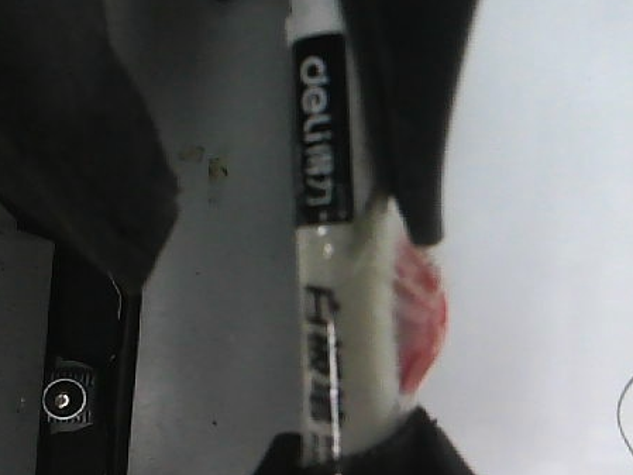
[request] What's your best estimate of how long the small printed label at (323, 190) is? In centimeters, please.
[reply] 2.8
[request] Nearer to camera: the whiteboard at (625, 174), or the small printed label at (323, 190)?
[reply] small printed label
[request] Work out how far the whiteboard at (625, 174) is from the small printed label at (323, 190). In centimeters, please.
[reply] 26.2
